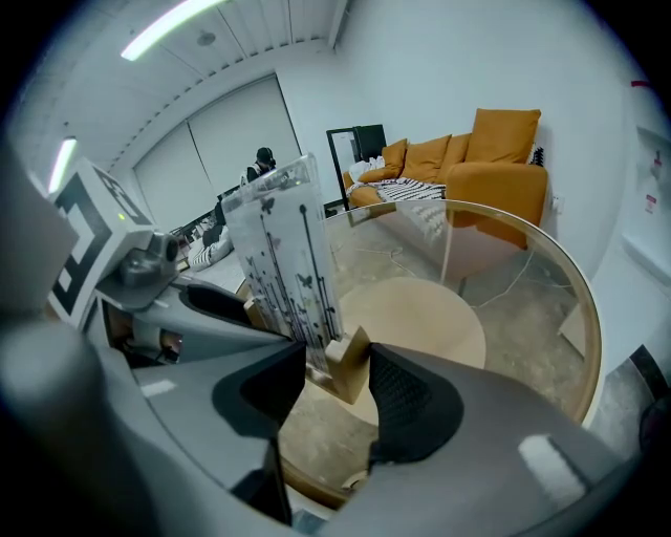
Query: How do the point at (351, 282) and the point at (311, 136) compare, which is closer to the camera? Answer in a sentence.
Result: Pretty sure it's the point at (351, 282).
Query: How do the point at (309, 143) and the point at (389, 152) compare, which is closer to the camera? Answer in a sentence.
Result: Pretty sure it's the point at (389, 152).
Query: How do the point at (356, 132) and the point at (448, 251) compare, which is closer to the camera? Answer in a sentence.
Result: Pretty sure it's the point at (448, 251).
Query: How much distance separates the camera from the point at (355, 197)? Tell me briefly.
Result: Looks like 1.44 meters.
